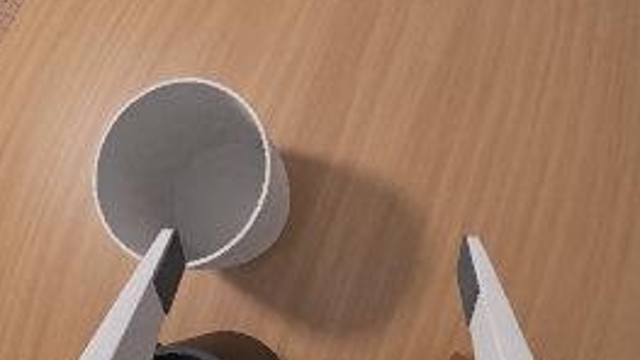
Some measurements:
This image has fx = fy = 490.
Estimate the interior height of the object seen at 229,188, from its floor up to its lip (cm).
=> Around 9.0 cm
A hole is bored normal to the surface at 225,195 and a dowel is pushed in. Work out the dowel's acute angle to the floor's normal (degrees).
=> Around 0°
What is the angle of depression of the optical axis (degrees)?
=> Around 77°
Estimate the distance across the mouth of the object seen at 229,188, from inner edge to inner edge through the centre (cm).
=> Around 8.7 cm
